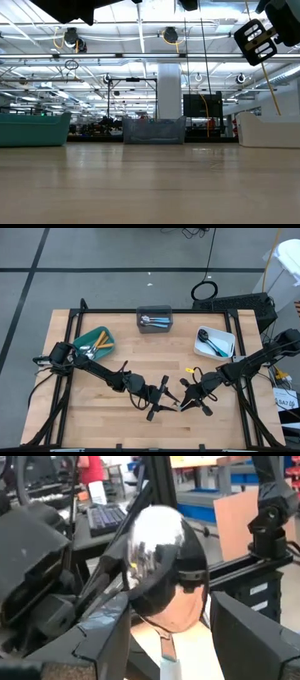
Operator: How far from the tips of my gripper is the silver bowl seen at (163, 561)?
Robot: 2.1 cm
